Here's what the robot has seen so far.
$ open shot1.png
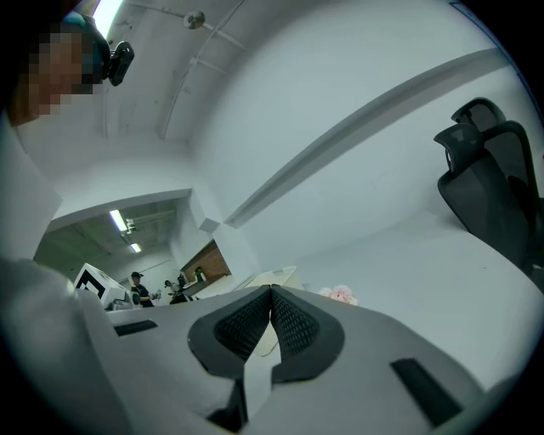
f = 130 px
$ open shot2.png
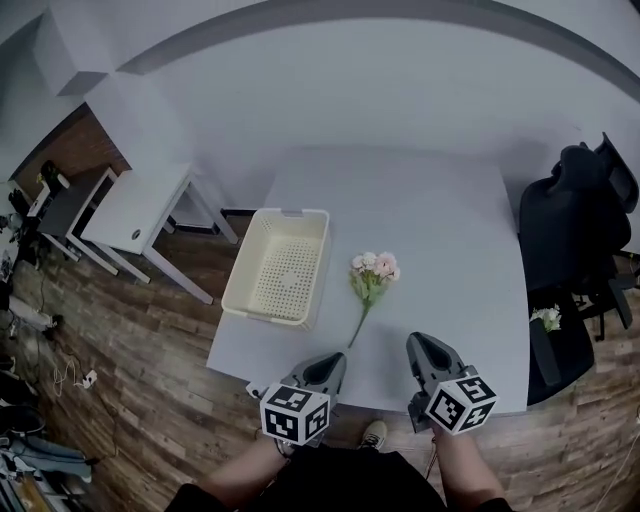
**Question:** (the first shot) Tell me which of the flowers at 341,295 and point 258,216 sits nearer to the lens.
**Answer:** The flowers at 341,295.

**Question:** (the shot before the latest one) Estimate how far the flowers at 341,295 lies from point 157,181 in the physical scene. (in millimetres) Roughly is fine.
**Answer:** 2045 mm.

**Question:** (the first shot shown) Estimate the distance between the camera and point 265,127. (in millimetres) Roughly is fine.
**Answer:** 944 mm.

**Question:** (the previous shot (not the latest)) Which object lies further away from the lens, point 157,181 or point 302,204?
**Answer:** Point 157,181.

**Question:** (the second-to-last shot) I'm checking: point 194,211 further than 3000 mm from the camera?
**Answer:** No.

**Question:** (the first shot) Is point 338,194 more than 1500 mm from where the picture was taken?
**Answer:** No.

